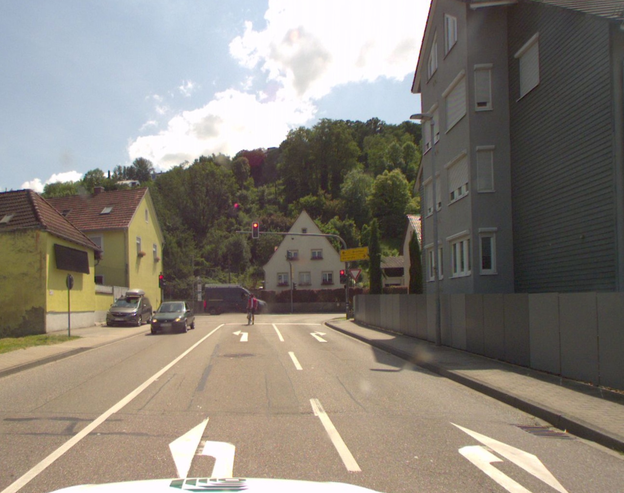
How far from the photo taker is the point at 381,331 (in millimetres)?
19547

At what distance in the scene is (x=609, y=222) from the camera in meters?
12.9

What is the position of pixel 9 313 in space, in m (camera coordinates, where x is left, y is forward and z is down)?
(13.35, 18.17, 2.82)

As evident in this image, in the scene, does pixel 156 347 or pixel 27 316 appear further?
pixel 27 316

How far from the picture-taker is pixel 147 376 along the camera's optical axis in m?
8.47

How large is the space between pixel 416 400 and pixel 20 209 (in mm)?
20448

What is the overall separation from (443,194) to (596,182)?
21.5 feet

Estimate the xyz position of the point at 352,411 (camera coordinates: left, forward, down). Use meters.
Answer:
(-0.51, 6.55, 2.26)

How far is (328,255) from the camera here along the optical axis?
56.6 metres

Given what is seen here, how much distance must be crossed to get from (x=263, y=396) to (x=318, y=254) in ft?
192

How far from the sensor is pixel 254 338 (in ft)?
55.3

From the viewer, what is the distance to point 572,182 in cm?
1423

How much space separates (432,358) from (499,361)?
4.40ft

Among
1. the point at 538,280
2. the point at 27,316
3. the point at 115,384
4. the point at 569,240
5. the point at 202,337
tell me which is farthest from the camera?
the point at 27,316

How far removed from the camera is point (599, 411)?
6.70 m

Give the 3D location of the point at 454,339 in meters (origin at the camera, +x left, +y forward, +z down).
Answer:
(-3.58, 13.49, 2.51)

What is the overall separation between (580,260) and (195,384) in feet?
34.7

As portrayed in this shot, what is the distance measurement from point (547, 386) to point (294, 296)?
42698 millimetres

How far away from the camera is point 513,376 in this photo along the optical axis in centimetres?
919

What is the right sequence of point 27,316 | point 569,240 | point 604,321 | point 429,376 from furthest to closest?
point 27,316, point 569,240, point 429,376, point 604,321

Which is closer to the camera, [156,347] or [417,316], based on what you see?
[156,347]

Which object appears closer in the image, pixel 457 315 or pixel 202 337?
pixel 457 315

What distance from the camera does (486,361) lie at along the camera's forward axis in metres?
11.1
